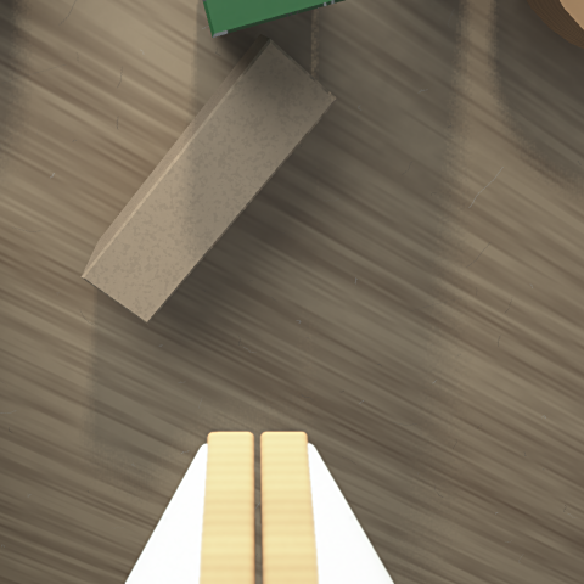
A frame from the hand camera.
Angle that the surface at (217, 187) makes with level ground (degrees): 0 deg
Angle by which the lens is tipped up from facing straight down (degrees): 23 deg
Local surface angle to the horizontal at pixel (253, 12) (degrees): 0 deg
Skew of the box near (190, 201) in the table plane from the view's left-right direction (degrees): 49 deg
